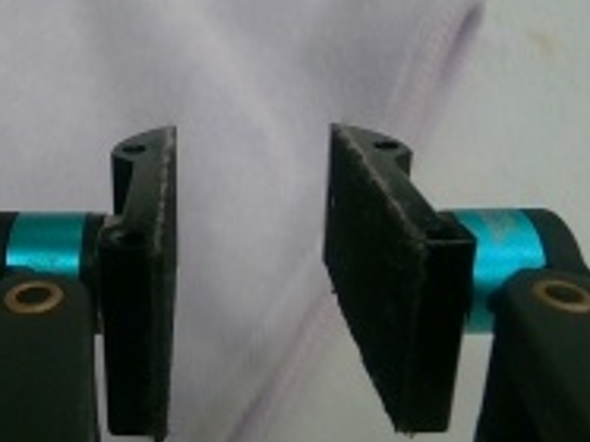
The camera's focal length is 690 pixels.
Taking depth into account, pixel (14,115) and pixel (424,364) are 6 inches apart.
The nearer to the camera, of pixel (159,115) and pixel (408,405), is pixel (408,405).
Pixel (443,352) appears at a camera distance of 3 inches.
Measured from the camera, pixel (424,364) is 3 inches away.
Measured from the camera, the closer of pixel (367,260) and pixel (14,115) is pixel (367,260).
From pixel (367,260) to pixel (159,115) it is 5 inches.
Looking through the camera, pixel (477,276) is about 3 inches away.
